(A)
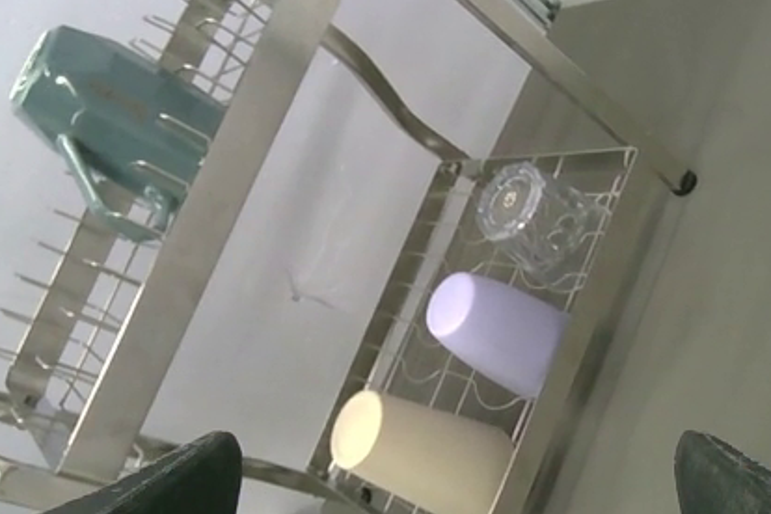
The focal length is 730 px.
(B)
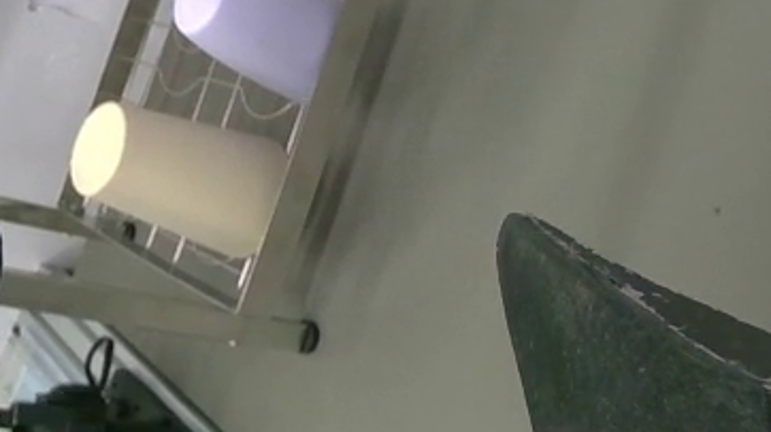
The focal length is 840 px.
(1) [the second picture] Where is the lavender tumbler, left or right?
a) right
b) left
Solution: b
